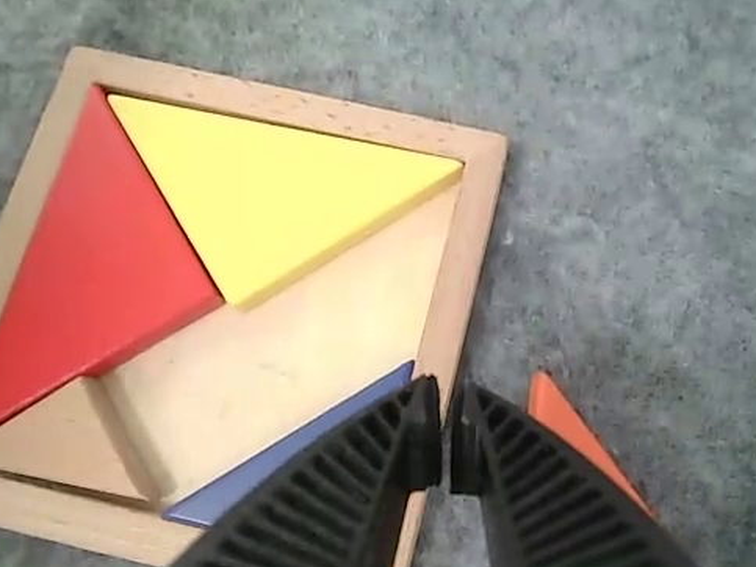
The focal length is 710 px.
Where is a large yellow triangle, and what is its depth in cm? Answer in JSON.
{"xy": [268, 201], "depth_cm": 18.5}
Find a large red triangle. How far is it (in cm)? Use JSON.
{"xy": [111, 276], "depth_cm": 17.9}
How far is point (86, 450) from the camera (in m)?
0.170
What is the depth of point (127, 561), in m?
0.174
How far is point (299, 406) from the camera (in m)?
0.181
